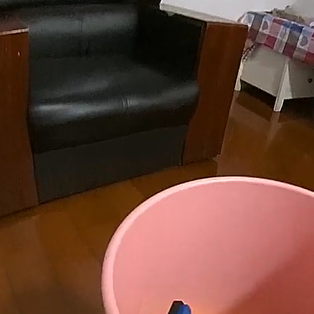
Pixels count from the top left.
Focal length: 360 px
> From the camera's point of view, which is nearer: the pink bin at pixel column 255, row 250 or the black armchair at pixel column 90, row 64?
the pink bin
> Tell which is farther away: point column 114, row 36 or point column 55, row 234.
point column 114, row 36
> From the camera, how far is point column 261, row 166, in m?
1.41 m
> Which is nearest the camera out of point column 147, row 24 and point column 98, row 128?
point column 98, row 128
